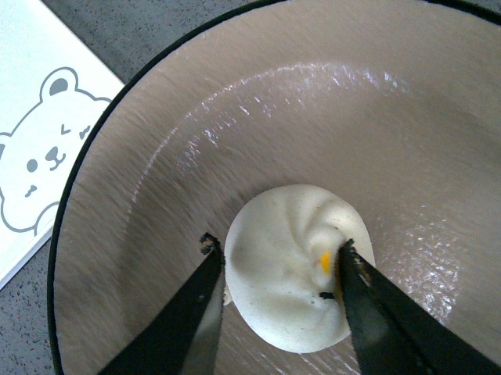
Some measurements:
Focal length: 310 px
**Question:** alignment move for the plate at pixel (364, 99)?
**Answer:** Needs 4.0cm to the right and 3.7cm up to point at the plate at pixel (364, 99).

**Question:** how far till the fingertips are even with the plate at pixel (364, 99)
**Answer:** It's 5.7cm.

